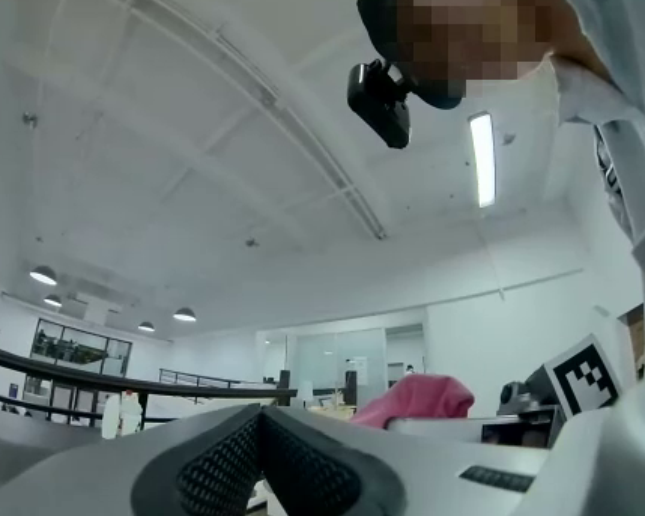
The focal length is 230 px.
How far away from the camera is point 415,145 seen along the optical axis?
2575mm

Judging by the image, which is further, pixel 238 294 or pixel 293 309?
pixel 238 294

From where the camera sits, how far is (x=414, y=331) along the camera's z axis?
5.25 m

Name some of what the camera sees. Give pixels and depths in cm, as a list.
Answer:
- cloth (418,397): 15.8 cm

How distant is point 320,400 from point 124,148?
3860 millimetres

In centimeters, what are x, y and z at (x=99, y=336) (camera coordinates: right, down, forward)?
(-615.8, 207.3, 417.0)

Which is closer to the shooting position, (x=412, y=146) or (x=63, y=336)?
(x=412, y=146)

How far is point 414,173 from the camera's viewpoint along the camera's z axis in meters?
2.95

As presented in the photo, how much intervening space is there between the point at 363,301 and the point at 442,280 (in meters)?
1.26

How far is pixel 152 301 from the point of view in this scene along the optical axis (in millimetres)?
5313

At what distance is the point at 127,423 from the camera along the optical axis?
57.4 cm

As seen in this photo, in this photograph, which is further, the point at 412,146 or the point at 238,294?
the point at 238,294

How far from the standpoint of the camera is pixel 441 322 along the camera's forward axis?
3.23 meters

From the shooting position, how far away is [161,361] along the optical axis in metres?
5.35

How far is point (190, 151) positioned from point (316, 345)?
5150 mm

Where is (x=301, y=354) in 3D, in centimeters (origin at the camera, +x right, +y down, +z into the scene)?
(-49.8, 258.2, 574.8)

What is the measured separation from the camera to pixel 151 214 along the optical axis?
124.97 inches

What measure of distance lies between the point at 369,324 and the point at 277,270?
2468 mm
